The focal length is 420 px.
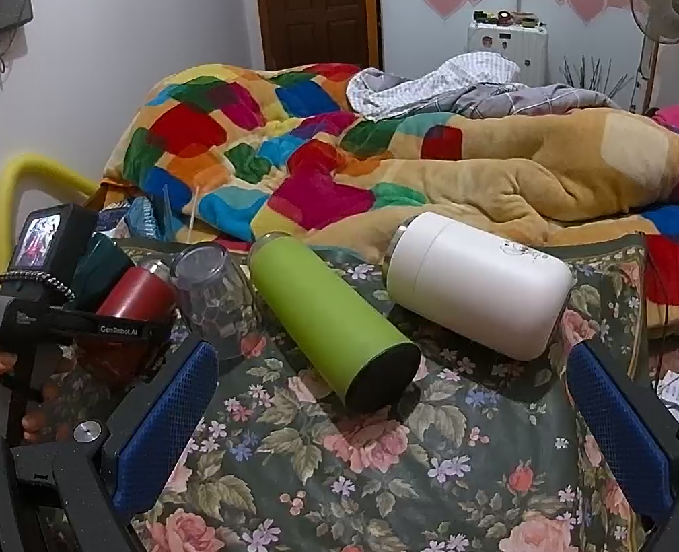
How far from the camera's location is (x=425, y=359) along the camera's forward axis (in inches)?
12.89

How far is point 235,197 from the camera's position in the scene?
70.7 centimetres

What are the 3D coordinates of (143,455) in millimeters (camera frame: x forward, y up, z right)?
(82, -42, -46)

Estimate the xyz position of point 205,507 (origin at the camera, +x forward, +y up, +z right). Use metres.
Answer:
(0.256, -0.167, -0.099)

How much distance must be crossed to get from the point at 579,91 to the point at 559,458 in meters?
0.749

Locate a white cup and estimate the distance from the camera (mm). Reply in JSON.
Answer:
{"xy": [479, 293], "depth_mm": 281}

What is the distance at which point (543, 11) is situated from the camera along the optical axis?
155.2 cm

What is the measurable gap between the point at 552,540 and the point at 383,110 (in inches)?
35.01

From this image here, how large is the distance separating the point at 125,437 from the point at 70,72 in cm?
173.9

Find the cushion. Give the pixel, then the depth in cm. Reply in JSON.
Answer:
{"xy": [368, 522], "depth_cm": 23.9}

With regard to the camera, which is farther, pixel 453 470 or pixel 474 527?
pixel 453 470

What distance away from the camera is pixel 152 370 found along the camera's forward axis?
35.3cm

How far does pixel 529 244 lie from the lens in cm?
53.9

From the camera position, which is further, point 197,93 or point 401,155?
point 197,93

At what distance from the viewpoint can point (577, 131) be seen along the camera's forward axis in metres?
0.558

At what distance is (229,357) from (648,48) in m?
1.987

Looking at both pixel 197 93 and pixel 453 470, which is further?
pixel 197 93

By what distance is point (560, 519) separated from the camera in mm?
211

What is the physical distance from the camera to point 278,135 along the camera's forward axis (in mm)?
929

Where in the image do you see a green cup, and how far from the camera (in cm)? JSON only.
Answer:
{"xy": [333, 320], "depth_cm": 29.4}
